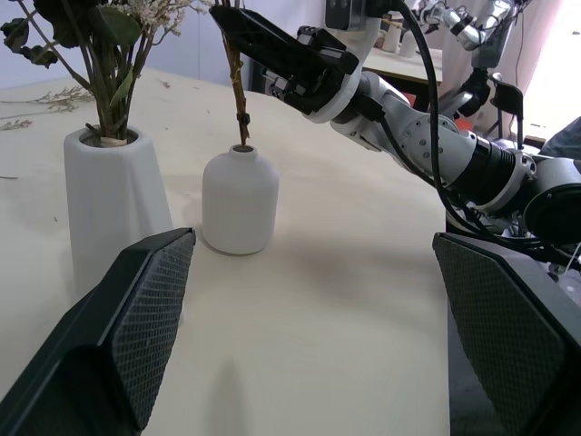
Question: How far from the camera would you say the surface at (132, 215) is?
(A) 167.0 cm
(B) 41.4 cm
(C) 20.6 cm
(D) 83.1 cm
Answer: C

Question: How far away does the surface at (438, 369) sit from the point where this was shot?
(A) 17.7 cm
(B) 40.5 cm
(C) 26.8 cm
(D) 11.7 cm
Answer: C

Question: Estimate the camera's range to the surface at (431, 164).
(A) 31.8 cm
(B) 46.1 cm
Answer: A

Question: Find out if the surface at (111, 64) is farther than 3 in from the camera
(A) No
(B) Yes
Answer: B

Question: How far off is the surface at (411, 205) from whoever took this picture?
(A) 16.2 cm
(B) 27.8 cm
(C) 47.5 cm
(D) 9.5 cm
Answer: C

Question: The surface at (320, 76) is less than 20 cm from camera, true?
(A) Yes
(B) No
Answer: B

